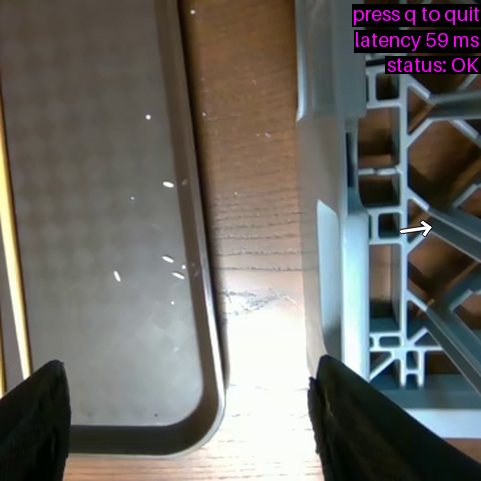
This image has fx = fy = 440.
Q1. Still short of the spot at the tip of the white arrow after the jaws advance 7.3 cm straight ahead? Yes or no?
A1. yes

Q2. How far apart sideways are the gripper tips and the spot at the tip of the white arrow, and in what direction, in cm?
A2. right 11.8 cm

